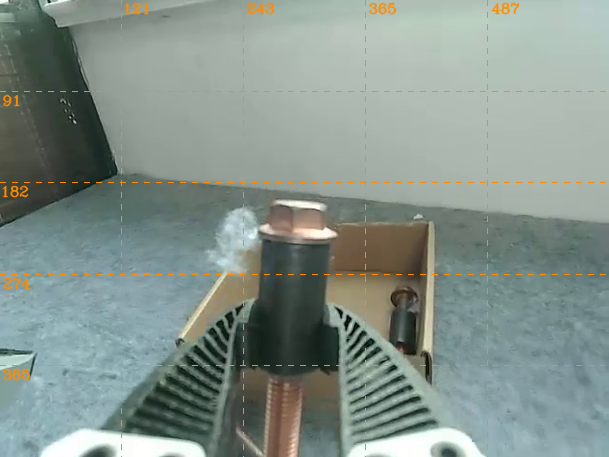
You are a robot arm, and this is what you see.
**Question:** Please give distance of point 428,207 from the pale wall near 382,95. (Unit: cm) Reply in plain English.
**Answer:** Looks like 13.3 cm.

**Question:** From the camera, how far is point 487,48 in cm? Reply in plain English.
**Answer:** Its depth is about 38.9 cm.

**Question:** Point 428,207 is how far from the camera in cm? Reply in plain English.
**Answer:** About 48.6 cm from the camera.

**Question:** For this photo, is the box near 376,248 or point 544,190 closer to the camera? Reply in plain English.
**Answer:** the box near 376,248

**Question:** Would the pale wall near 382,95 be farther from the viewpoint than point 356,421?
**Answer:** yes

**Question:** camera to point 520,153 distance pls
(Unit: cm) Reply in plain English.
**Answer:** It's roughly 41.7 cm from the lens.

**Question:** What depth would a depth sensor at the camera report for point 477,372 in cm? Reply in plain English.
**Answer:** Around 27.3 cm.

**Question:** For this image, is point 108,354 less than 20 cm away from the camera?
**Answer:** no

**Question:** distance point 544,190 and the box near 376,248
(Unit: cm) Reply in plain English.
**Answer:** It's about 18.9 cm.

